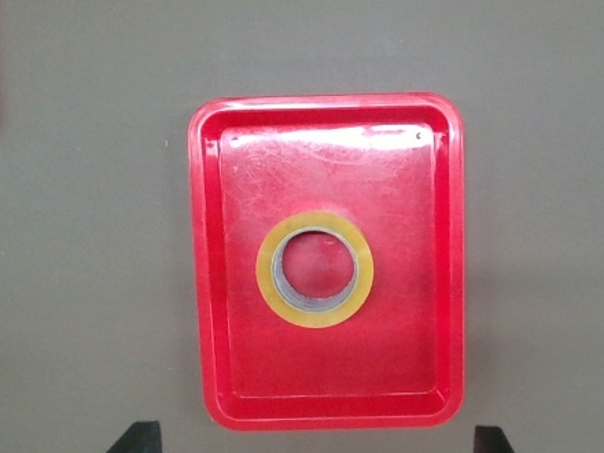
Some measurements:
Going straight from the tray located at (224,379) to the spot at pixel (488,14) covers 18 inches.
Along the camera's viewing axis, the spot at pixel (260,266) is 20 inches out.
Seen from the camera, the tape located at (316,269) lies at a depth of 22 inches.
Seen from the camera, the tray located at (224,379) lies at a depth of 22 inches.
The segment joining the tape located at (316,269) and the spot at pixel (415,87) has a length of 8 inches.
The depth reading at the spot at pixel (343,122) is 21 inches.
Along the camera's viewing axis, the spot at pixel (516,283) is 21 inches out.
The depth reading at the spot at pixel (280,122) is 21 inches.
